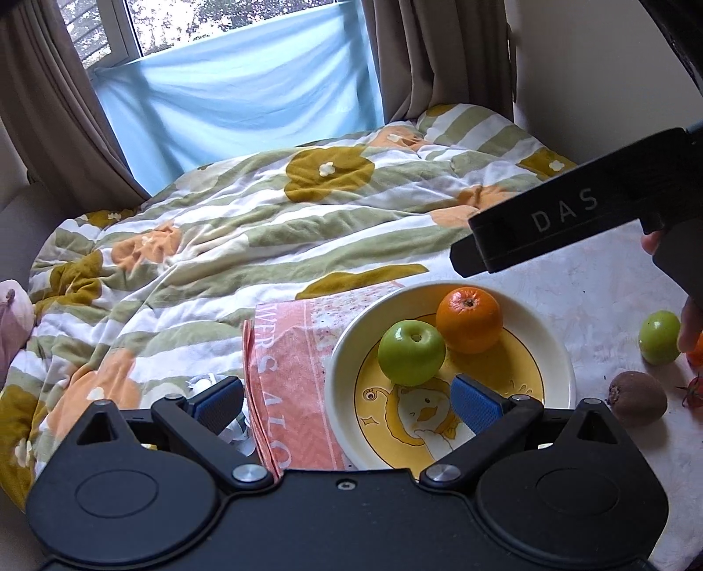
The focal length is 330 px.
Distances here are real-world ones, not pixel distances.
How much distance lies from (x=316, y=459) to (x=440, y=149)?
0.963 meters

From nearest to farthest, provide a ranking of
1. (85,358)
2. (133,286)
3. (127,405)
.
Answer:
(127,405), (85,358), (133,286)

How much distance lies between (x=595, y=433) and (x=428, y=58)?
1272 millimetres

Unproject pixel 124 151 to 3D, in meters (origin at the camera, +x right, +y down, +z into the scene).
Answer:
(-0.981, -0.681, 1.085)

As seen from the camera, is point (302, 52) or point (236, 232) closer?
point (236, 232)

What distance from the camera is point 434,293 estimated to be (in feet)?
0.977

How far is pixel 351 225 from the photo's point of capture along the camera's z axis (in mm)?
743

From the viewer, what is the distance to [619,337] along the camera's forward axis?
25.1 cm

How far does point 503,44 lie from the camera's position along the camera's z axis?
929 millimetres

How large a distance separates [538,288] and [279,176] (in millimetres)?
822

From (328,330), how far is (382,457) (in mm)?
140

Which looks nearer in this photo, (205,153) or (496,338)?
(496,338)

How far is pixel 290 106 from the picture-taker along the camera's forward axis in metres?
1.210

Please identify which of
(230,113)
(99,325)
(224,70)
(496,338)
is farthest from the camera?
(230,113)

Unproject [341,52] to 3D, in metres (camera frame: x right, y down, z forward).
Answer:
(-0.022, -1.067, 1.085)

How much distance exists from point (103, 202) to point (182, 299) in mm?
880

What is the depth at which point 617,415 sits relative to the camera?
0.625ft

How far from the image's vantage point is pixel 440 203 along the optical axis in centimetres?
75.2

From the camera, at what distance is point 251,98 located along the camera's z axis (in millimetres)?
1143

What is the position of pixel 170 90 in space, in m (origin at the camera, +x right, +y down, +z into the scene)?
(-0.735, -0.900, 1.005)

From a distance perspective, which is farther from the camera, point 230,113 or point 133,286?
point 230,113

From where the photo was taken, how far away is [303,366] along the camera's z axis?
30.4cm

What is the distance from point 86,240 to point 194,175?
18.62 inches
